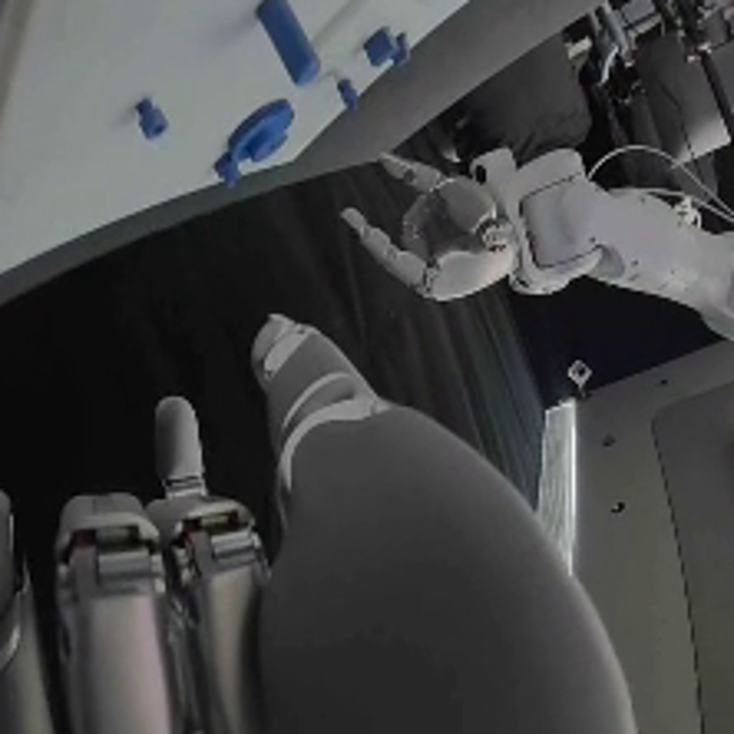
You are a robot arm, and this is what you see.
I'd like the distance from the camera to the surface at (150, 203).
~12.7 inches
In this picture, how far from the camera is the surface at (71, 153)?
~6.7 inches
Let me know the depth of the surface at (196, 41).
~6.9 inches
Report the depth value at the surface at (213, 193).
~16.9 inches
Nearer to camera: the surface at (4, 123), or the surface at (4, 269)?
the surface at (4, 123)
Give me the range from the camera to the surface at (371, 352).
~47.9 inches
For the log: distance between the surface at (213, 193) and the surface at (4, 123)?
~12.5 inches
